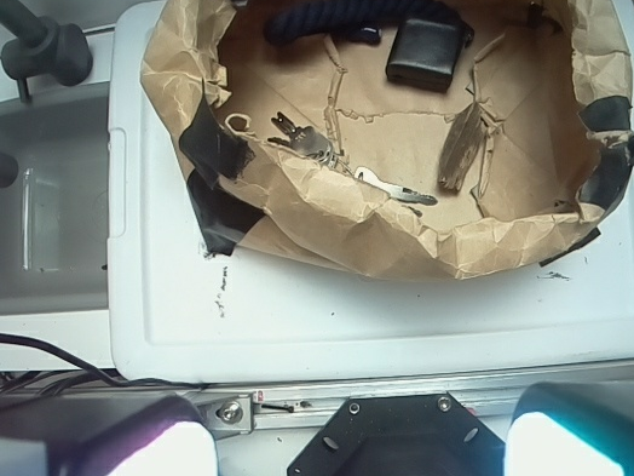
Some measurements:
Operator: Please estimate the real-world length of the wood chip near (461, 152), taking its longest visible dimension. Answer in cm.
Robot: It comes to about 6.6 cm.
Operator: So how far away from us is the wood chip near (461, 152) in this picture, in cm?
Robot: Approximately 28.3 cm.
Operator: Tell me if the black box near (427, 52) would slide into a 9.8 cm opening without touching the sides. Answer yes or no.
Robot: yes
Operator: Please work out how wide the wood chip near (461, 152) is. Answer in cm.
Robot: I'd estimate 2.4 cm.
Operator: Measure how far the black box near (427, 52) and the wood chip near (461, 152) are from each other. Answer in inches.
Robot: ~2.8 in
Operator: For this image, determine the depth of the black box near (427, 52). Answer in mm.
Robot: Estimated at 270 mm.
